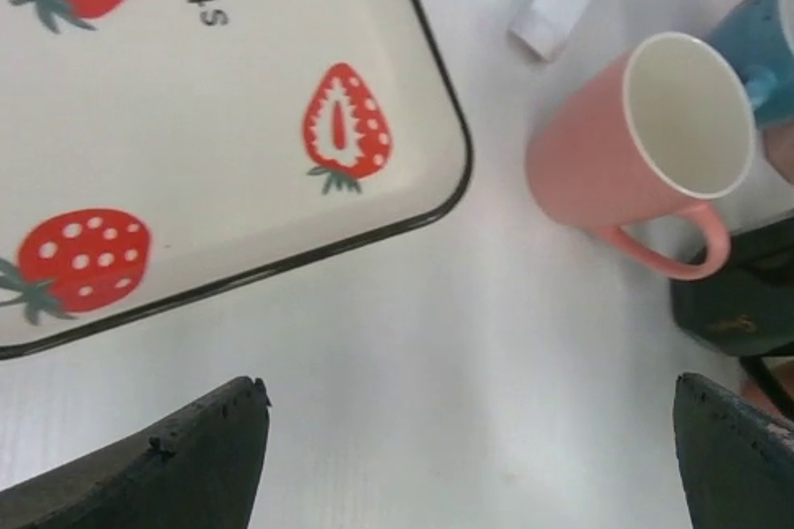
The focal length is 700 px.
If the photo were mistakenly rotated 180 degrees and then flipped left-to-right, which side of centre would the strawberry tray @ 119,109 be on, right or left?
Options: right | left
Answer: left
If you were aiming the camera, would you swing it right or left to put the strawberry tray @ 119,109 dead centre?
Options: right | left
Answer: left
